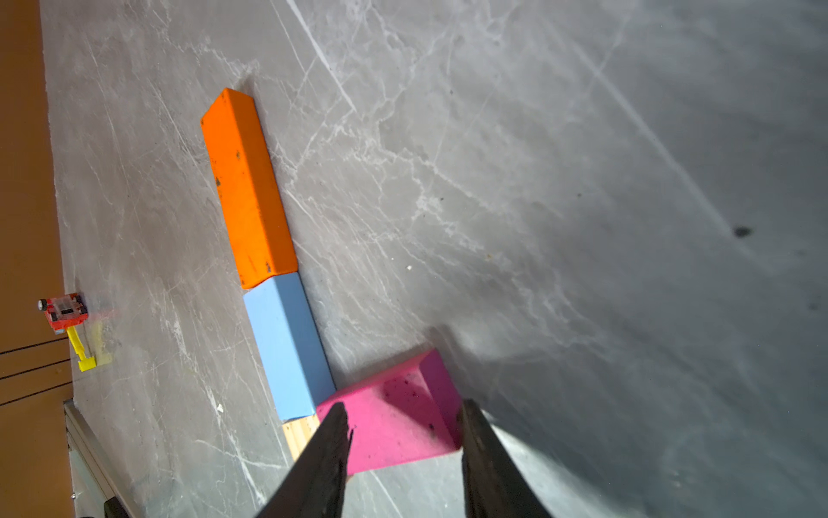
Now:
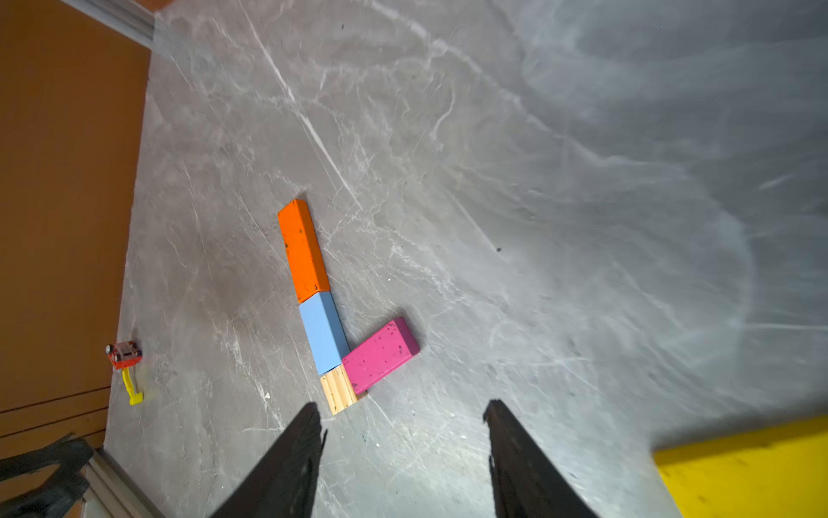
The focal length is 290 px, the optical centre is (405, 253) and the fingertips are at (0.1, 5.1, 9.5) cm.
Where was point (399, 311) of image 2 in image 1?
[429, 337]
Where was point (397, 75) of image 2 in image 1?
out of view
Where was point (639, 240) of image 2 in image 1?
out of view
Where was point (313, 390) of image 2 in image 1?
[279, 423]
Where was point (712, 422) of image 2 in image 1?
out of view
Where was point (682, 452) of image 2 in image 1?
out of view
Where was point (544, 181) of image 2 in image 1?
out of view
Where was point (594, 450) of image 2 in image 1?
out of view
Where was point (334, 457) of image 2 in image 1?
out of view
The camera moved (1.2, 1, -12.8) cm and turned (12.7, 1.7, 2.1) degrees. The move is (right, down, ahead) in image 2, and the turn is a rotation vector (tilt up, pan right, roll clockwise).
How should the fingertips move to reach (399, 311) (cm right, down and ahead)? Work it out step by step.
In image 1: (429, 337)
Lens distortion: small
With the camera's turn undone = (429, 337) rotated by (-12.7, -1.7, -2.1) degrees = (427, 412)
Parallax in y = 412 - 311 = 101 px
Pixels from centre = 412 - 253 = 159 px
Depth = (focal length * move down - pixels from centre * move ahead) / parallax = (290 * 1 - 159 * (-12.8)) / 101 = (290 - (-2035.2)) / 101 = 2325.2 / 101 = 23.0 cm
Right of the camera ≈ -0.4 cm
Down from the camera ≈ 4.4 cm
Offset = (right, down, depth) - fingertips = (-0.4, 4.4, 23.0) - (0.1, 5.1, 9.5) = (-0.5, -0.7, 13.5) cm
Between the fingers? no
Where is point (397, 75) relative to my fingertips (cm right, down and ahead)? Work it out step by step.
In image 1: out of view, so can't triangulate
Depth by eye ≈ 24.7 cm
Right of the camera ≈ -0.6 cm
Down from the camera ≈ -14.1 cm
Offset = (right, down, depth) - fingertips = (-0.6, -14.1, 24.7) - (0.1, 5.1, 9.5) = (-0.7, -19.2, 15.2) cm
Between the fingers? no
